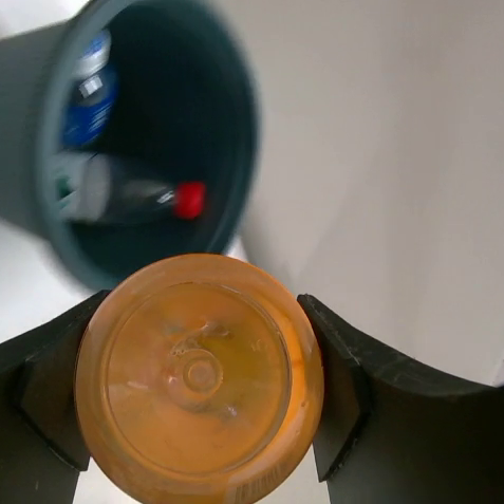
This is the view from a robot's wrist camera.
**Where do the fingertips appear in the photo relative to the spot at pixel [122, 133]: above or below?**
below

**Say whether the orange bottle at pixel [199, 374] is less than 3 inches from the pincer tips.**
yes

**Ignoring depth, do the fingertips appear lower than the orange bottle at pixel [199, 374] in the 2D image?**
no

